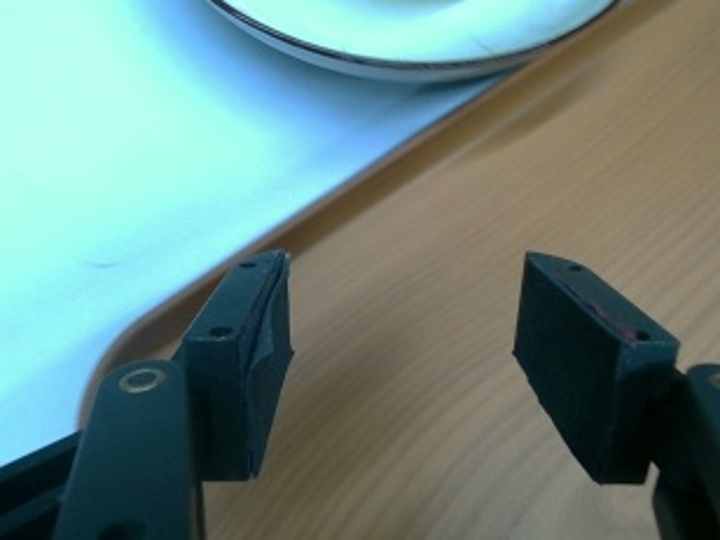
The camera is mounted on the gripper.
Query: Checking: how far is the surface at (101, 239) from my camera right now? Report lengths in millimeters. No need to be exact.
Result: 203 mm
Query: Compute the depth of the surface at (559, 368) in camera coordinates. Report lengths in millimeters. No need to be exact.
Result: 90 mm
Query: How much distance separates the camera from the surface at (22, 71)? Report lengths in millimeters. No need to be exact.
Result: 221 mm
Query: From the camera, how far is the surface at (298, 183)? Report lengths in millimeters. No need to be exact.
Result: 222 mm
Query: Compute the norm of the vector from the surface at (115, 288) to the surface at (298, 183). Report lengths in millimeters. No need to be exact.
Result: 86 mm
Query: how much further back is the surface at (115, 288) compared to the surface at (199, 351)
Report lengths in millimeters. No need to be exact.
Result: 124 mm
